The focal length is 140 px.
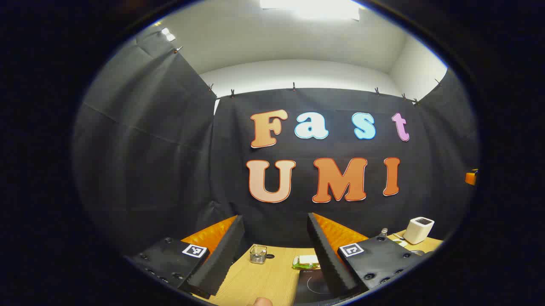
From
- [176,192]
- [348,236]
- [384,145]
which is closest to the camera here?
[348,236]

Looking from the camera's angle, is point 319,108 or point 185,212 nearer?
point 185,212

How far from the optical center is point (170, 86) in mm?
482

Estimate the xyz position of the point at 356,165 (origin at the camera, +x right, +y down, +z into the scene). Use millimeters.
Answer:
(519, 70, 729)

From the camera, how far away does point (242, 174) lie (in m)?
0.87

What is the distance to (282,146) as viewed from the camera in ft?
2.83

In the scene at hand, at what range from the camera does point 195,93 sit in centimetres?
71.8

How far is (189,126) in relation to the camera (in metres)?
0.69

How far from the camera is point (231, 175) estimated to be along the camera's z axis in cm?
88.7

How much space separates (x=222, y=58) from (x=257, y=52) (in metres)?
0.58

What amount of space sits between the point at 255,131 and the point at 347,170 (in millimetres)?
674

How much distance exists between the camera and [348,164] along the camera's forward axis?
742 millimetres

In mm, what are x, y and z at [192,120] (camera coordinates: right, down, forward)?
(-497, -248, 715)

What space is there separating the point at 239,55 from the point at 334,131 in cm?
195.5

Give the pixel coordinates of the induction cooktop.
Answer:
(313, 284)

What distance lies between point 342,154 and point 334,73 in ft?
4.63

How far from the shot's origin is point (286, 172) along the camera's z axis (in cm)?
80.7

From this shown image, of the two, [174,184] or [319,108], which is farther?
[319,108]
